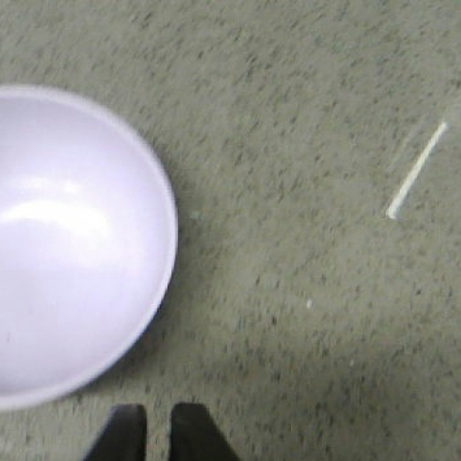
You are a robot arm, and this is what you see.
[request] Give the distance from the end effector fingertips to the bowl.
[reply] I estimate 0.199 m.
